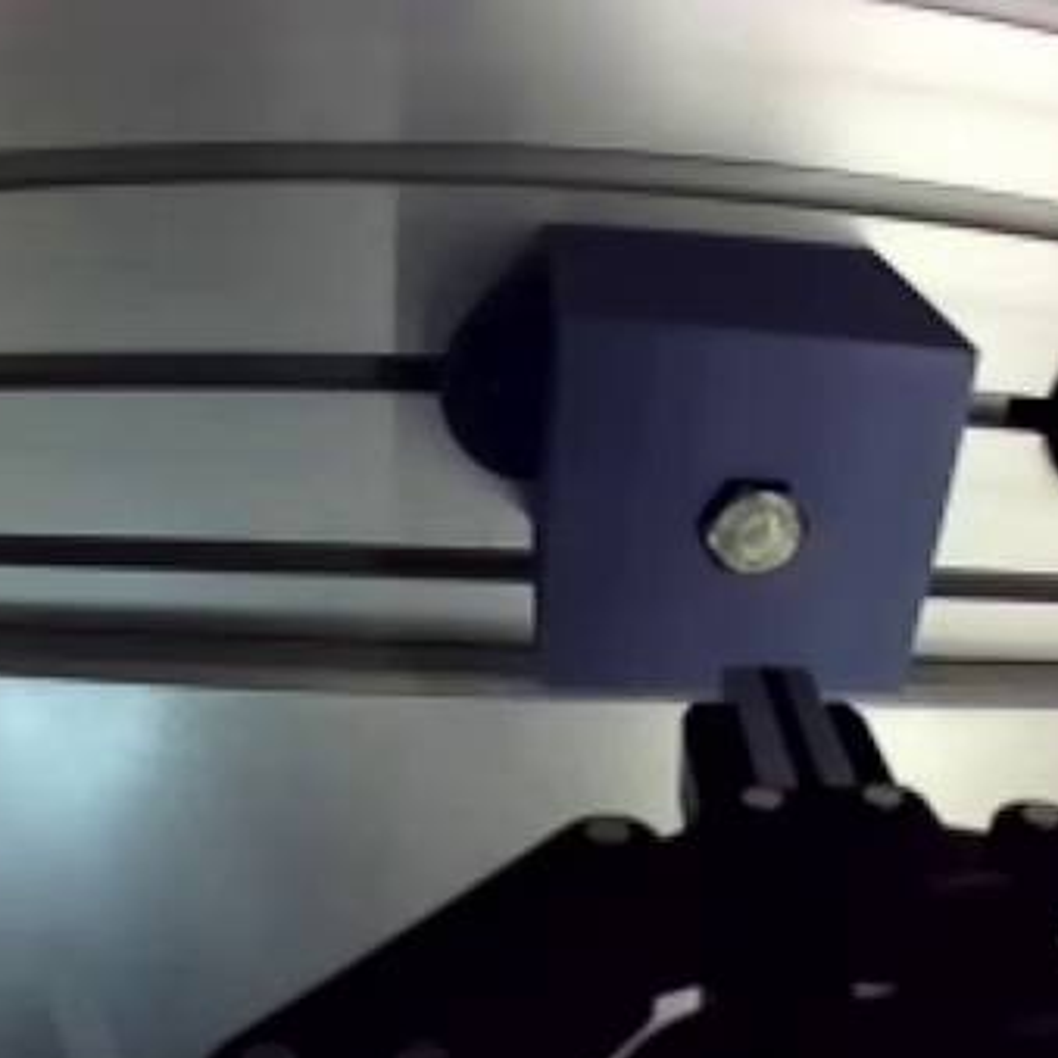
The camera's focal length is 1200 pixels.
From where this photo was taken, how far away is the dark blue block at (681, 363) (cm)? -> 20.1 cm
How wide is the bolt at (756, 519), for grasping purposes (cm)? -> 1.9 cm
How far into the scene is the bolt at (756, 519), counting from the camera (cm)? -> 21.4 cm
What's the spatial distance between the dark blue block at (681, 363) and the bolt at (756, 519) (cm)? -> 3.2 cm
